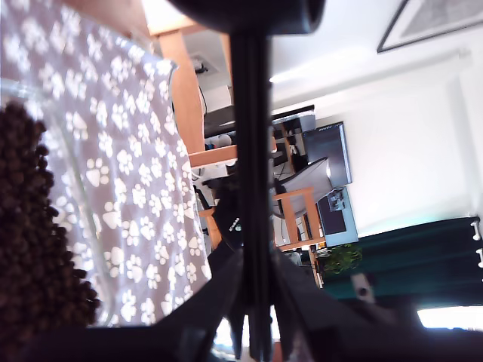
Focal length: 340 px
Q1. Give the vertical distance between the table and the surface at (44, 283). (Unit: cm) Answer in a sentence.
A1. It's 4.2 cm up.

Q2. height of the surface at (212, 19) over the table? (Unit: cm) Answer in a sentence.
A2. Its height is 22.8 cm.

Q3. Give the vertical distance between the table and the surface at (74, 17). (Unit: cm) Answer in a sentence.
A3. Its height is 0.0 cm.

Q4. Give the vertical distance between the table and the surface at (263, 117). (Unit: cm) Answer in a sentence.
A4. It's 23.2 cm up.

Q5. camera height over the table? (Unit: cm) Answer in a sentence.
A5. The camera is at 24.4 cm.

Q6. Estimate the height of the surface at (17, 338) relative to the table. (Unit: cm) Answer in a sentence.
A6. Its height is 4.6 cm.

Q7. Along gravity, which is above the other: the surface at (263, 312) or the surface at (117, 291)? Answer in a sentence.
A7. The surface at (263, 312) is higher.

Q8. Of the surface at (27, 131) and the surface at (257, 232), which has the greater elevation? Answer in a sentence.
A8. It's the surface at (257, 232).

